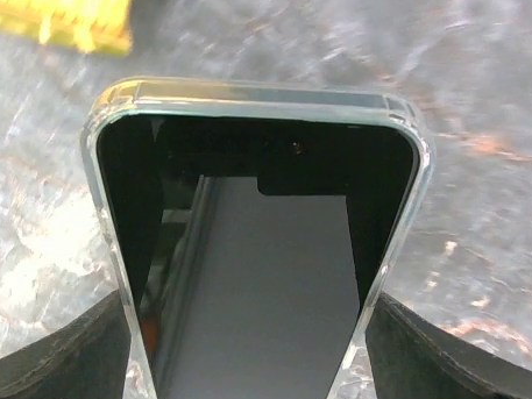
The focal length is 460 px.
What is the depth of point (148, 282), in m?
0.128
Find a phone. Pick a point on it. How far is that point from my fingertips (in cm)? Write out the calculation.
Where the fingertips would meet: pixel (251, 304), depth ≈ 14.9 cm
Phone: pixel (255, 204), depth ≈ 10.8 cm
Ahead = object depth − fingertip depth = 10.8 − 14.9 = -4.1 cm
Right of the fingertips ≈ 0.1 cm
Down from the fingertips ≈ -2.9 cm
Distance = √(ahead² + right² + down²) = √((-4.1)² + 0.1² + (-2.9)²) = 5.0 cm
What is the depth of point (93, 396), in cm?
10.6
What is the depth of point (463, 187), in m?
0.238
